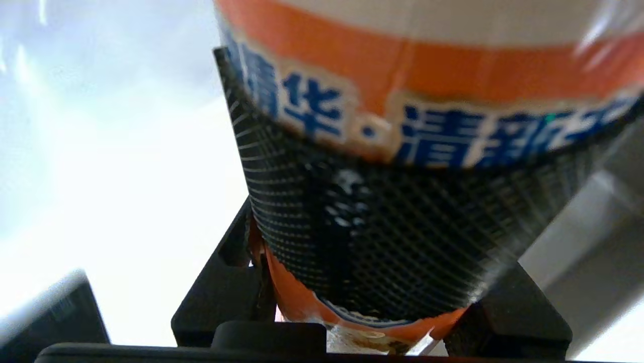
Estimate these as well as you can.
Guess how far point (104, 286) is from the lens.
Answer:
431 mm
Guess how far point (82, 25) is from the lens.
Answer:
313 mm
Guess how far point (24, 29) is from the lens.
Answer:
293 mm
